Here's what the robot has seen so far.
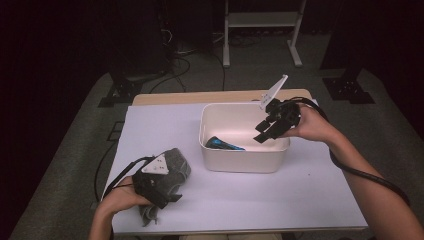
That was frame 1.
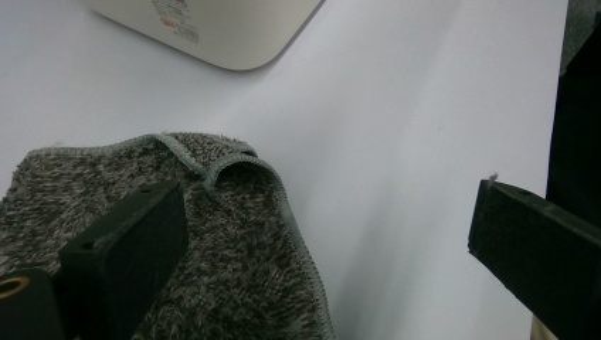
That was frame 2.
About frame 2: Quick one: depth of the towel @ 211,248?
approximately 13.0 cm
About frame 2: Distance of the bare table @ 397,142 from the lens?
approximately 18.8 cm
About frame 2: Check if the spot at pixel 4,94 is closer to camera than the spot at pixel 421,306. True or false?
false
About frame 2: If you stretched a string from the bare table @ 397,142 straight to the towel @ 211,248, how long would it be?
approximately 12.3 cm
